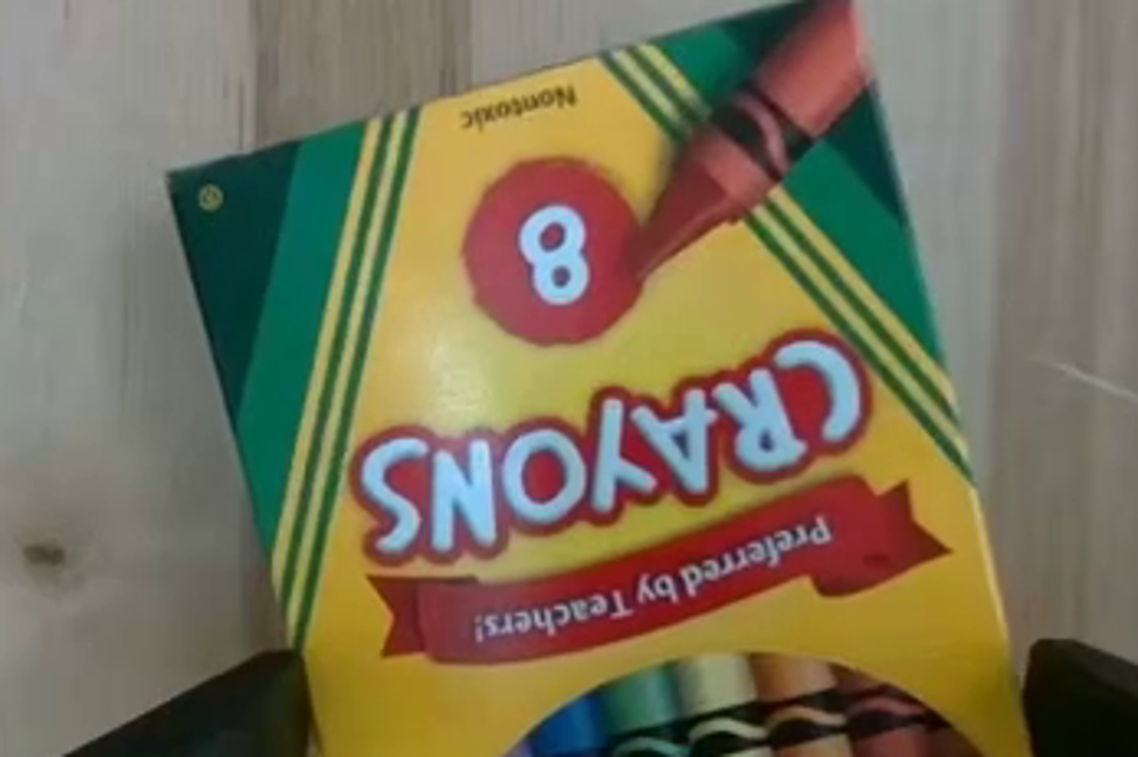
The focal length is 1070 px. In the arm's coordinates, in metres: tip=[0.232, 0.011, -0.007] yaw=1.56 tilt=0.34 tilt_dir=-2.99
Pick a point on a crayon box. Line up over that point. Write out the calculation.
Crayon box: at (644, 565)
Going straight down, the gripper lands at: (692, 706)
Gap right in the image ~ -0.005 m
Gap up in the image ~ 0.015 m
Image right, in the arm's axes = (cos(yaw), sin(yaw)) = (cos(1.56), sin(1.56)) = (0.011, 1.000)
Image up, in the arm's axes = (-sin(yaw), cos(yaw)) = (-1.000, 0.011)
Move = gap right * image right + gap up * image up = -0.005 * (0.011, 1.000) + 0.015 * (-1.000, 0.011) = (-0.015, -0.005) m
Goal = tip + move = (0.232, 0.011) + (-0.015, -0.005) = (0.217, 0.006) m
Distance to move = sqrt((-0.015)**2 + (-0.005)**2) = 0.016 m
Already lined up (within 0.02 m)? 0.016 < 0.02, so yes
